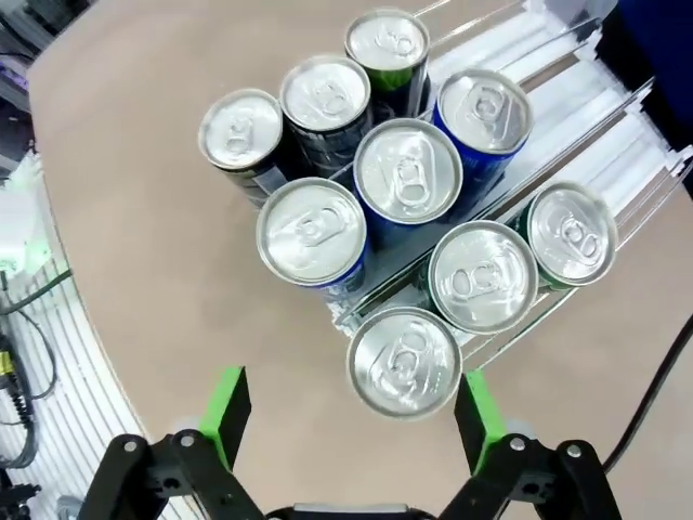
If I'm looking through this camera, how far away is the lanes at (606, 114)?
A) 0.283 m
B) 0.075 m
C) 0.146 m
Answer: A
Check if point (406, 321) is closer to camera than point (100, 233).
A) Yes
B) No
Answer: A
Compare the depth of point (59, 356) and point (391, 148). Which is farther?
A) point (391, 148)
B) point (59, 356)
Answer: B
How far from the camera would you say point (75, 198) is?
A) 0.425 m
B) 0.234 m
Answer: A
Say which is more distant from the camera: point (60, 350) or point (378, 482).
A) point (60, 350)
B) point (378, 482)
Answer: A
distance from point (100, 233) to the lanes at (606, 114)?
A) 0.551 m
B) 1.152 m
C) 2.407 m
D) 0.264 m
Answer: A
